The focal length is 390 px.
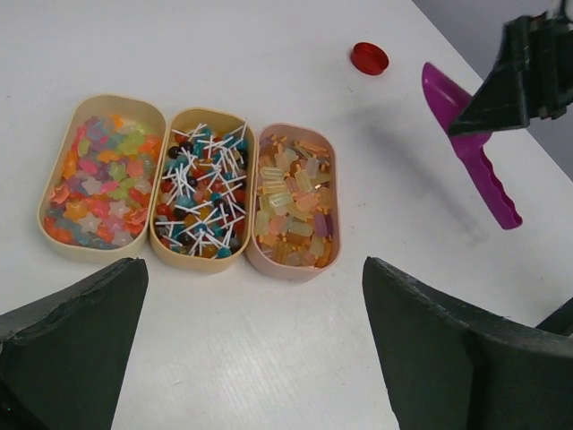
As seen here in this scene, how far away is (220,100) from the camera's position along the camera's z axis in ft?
1.725

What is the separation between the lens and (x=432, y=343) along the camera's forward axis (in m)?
0.093

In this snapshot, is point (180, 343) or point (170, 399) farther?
point (180, 343)

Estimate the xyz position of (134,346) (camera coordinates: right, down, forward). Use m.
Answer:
(-0.144, 0.124, 0.355)

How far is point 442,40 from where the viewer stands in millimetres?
765

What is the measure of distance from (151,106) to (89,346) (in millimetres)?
386

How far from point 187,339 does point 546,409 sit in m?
0.355

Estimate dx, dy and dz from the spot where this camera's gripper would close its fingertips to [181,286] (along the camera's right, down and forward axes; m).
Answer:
(-0.096, 0.054, 0.246)

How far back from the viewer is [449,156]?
24.36 inches

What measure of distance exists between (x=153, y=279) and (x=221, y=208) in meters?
0.102

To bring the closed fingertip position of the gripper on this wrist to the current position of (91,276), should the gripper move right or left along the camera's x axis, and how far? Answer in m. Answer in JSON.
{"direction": "left", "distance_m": 0.047}

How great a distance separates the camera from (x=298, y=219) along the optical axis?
1.468 ft

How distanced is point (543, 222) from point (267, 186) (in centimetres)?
44.6

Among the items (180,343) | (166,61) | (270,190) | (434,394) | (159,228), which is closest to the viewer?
(434,394)

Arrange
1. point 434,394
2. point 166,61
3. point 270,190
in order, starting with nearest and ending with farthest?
point 434,394
point 270,190
point 166,61

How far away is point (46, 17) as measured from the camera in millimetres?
498

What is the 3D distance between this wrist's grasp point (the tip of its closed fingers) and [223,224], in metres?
0.278

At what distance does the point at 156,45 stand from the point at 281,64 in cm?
18.7

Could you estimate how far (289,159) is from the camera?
47.9cm

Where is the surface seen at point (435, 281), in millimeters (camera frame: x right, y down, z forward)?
(186, 84, 501)

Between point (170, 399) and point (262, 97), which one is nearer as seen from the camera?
point (170, 399)

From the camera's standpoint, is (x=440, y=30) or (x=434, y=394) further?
(x=440, y=30)

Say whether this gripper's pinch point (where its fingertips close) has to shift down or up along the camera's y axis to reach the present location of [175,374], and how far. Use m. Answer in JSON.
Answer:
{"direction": "down", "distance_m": 0.130}

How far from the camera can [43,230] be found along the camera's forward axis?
33.0cm

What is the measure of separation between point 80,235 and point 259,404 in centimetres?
23.5

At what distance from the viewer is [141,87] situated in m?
0.495

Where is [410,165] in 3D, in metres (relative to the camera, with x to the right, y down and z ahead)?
(0.180, -0.072, 0.582)
